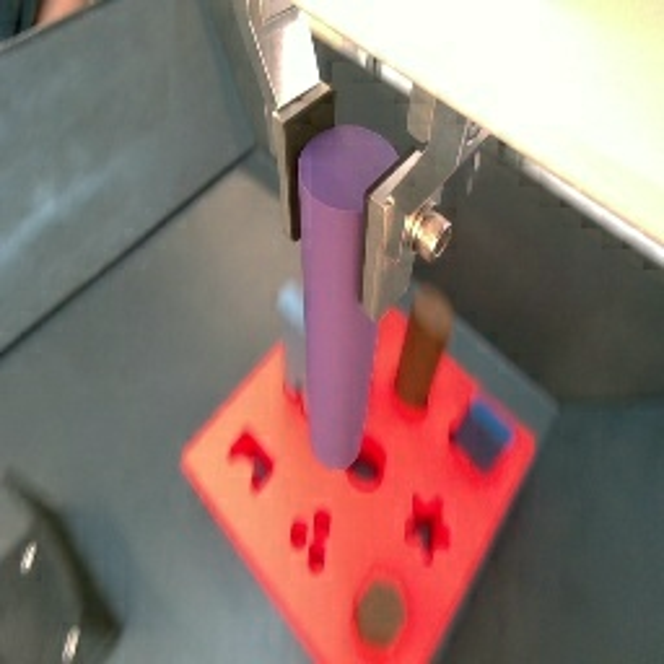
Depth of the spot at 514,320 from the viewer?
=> 42.8 centimetres.
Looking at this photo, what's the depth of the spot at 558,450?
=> 39.9 centimetres.
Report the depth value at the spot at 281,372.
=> 39.8 centimetres.
